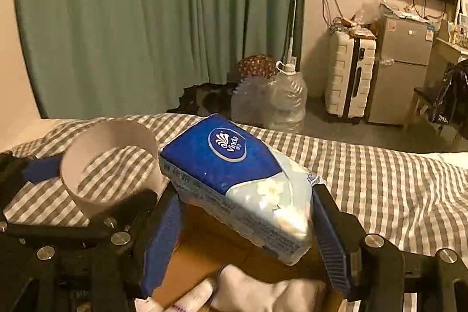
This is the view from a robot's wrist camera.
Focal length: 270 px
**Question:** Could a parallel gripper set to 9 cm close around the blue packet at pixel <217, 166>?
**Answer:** yes

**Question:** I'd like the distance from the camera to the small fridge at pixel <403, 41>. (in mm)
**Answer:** The camera is 1461 mm from the small fridge at pixel <403, 41>.

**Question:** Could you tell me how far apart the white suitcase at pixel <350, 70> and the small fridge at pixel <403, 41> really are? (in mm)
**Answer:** Just about 419 mm.

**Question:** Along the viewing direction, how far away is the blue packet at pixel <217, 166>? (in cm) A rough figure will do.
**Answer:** Its depth is about 10 cm.

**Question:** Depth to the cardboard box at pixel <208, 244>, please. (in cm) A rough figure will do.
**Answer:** Maybe 32 cm.

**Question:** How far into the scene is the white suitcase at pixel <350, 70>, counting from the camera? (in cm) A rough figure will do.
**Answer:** Approximately 159 cm.

